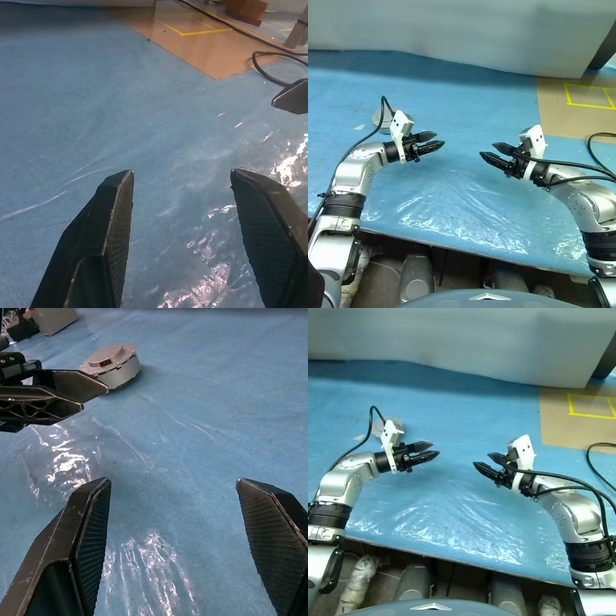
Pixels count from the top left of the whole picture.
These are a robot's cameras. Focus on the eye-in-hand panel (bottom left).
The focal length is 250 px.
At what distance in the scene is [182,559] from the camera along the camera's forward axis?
6.69 inches

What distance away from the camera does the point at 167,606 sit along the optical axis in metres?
0.153

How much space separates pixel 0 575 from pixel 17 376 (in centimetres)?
16.6

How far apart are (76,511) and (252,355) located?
328 millimetres

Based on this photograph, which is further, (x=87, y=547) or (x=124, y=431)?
(x=124, y=431)

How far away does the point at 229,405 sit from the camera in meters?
0.268

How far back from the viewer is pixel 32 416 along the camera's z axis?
0.578 ft

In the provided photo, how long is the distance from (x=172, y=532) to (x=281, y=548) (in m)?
0.118

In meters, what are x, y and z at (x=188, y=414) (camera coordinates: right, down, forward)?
(0.038, -0.052, 0.279)

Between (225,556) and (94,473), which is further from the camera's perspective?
(94,473)

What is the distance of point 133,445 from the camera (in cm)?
27.1

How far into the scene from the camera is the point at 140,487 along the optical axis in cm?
22.5

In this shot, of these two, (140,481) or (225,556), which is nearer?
(225,556)

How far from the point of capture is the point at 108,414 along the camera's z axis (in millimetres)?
334

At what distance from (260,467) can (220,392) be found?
0.122m

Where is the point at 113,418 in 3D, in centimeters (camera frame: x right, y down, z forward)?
(-5.1, -5.5, 32.1)

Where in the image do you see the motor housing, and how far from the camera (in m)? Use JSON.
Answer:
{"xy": [110, 364], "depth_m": 0.335}

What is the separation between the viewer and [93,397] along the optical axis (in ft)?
0.694
